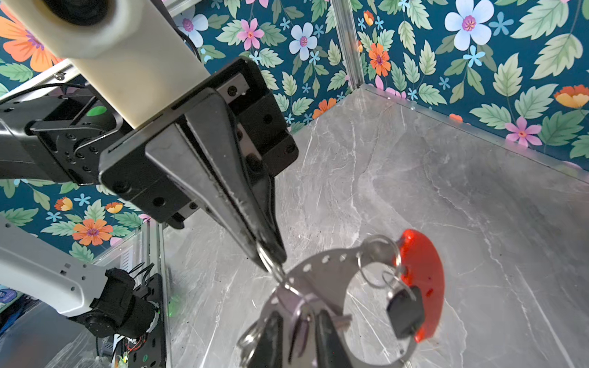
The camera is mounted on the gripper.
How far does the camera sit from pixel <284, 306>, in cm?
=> 9.9 centimeters.
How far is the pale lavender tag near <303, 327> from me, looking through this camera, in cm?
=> 9.5 centimeters.
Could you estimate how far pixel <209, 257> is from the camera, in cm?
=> 56.5 centimeters.
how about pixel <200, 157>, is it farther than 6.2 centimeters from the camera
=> Yes.
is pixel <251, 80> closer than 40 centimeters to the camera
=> Yes.
